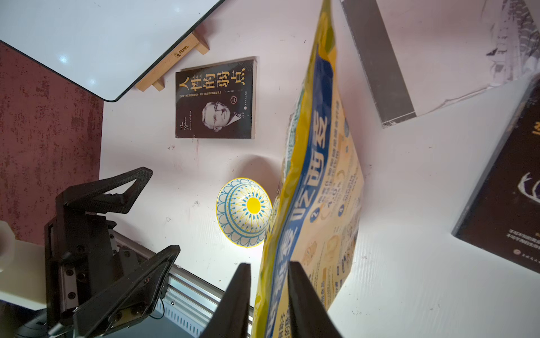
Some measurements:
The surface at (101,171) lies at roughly 61.0 cm from the camera.
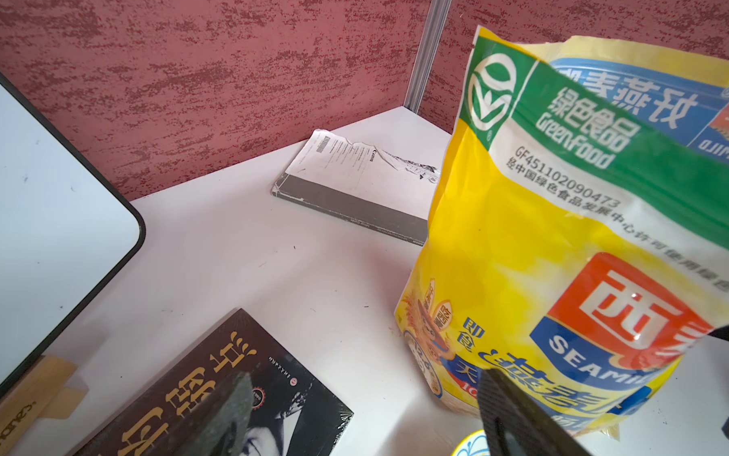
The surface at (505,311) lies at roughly 15.6 cm from the camera.
